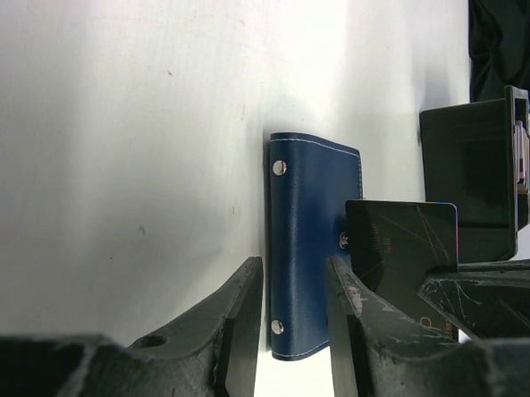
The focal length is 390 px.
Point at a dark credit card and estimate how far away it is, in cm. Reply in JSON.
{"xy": [401, 232], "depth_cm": 18.5}
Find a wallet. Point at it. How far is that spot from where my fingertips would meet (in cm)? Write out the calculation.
Where the fingertips would meet: at (293, 264), depth ≈ 14.9 cm
Wallet: at (315, 165), depth ≈ 18.7 cm
Forward = object depth - fingertip depth = 18.7 - 14.9 = 3.8 cm
Right of the fingertips ≈ 1.0 cm
Down from the fingertips ≈ -4.3 cm
Total distance = √(forward² + right² + down²) = √(3.8² + 1.0² + (-4.3)²) = 5.8 cm
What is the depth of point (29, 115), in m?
0.104
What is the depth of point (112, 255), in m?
0.123
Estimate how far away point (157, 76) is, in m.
0.136
